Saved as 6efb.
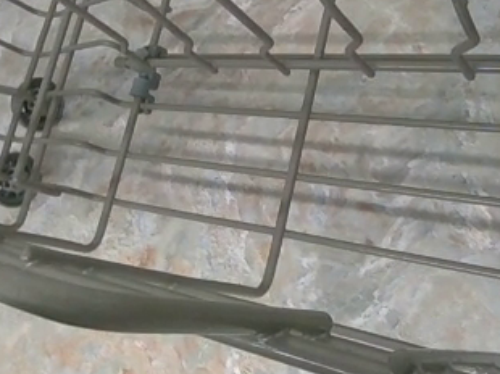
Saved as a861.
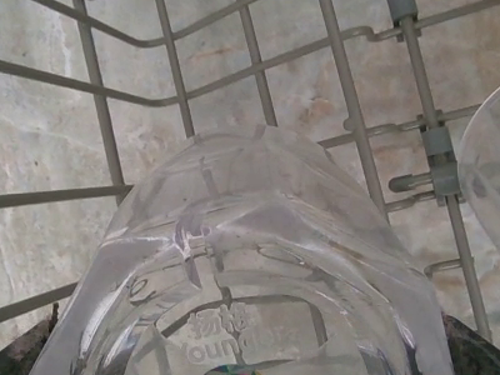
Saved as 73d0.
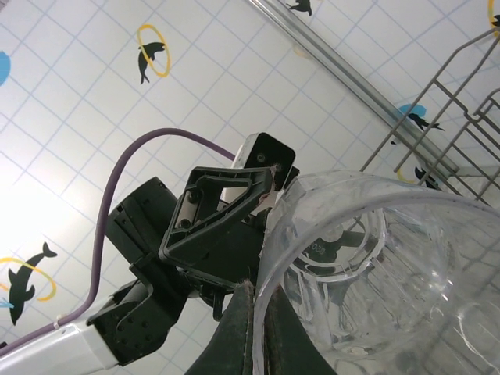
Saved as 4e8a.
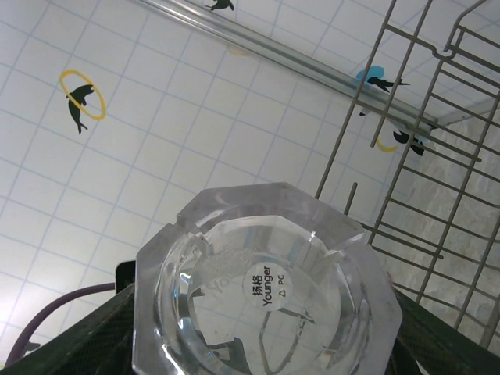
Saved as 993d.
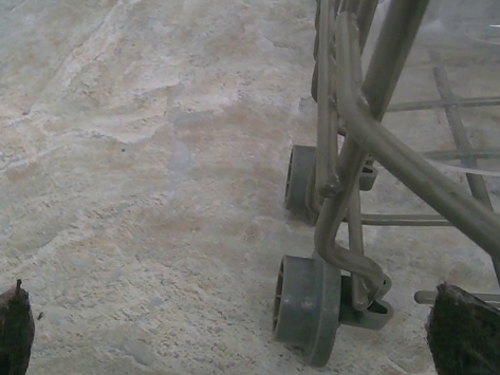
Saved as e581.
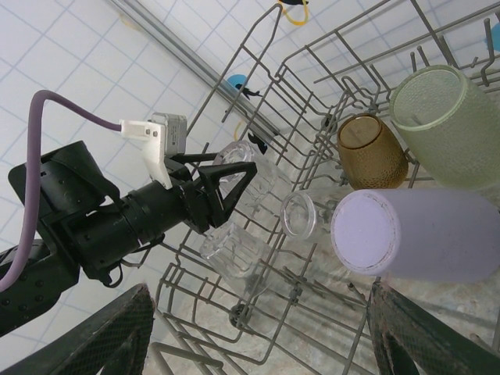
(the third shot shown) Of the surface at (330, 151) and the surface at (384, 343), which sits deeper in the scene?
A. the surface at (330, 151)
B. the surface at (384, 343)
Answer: A.
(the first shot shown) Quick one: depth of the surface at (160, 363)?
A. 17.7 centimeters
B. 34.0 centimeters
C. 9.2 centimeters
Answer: B.
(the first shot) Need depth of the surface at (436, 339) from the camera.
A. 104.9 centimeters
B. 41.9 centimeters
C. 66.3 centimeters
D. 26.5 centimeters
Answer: D.
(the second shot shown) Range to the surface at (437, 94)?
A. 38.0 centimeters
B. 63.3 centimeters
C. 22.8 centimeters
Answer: C.
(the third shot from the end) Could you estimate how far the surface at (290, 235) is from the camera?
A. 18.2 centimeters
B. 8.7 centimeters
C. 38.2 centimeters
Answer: B.
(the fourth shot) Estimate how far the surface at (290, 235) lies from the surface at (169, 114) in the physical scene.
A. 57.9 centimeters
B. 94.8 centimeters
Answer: A.
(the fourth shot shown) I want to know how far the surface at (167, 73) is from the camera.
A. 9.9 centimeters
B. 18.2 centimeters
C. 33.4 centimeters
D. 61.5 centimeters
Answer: D.
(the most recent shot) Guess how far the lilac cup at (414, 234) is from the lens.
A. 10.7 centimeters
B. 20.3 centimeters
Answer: B.
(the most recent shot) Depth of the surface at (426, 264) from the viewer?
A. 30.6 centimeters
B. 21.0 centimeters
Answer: B.
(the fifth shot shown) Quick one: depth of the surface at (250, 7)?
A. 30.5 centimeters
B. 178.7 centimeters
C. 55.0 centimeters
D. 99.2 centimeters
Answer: A.
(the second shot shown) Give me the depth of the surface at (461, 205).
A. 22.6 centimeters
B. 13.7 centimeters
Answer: A.
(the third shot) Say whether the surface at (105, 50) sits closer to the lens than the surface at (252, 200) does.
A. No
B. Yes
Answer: A.
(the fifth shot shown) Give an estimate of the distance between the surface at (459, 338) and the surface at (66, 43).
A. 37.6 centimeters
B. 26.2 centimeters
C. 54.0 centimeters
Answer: B.
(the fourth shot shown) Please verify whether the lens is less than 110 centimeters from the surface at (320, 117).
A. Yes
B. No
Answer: A.
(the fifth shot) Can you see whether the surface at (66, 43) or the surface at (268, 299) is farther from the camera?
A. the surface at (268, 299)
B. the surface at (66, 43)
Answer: B.
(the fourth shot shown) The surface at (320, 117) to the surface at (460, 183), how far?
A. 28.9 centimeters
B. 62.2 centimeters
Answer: A.
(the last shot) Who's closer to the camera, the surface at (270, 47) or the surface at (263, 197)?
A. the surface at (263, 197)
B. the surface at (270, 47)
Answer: A.
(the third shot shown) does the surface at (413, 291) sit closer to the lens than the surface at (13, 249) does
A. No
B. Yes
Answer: B.
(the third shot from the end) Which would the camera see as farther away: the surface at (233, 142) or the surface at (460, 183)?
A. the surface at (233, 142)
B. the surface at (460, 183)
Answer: A.
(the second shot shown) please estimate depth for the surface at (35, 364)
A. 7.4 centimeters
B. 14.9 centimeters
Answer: A.
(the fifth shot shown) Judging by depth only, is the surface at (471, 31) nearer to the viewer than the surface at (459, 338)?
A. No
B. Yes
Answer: A.
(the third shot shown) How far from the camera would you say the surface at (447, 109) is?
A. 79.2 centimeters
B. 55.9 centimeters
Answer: B.
